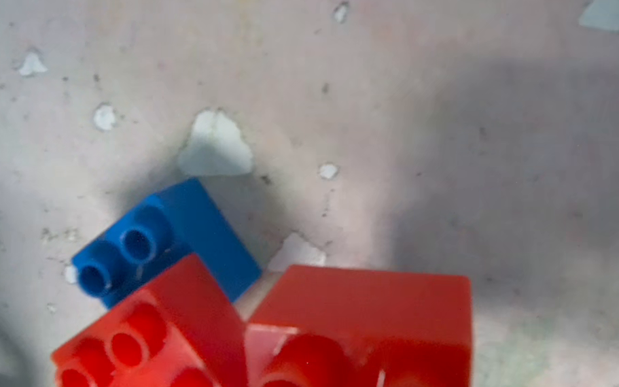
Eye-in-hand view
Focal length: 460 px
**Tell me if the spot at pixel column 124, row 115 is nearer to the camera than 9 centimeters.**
No.

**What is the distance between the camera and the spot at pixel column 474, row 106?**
About 10.4 centimeters.

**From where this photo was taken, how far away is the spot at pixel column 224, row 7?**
Depth: 11.6 centimeters.

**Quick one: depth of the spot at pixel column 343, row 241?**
Maybe 12.1 centimeters.

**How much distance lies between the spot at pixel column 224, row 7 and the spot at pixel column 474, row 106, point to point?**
Looks like 6.4 centimeters.

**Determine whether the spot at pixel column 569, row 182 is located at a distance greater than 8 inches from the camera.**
No.

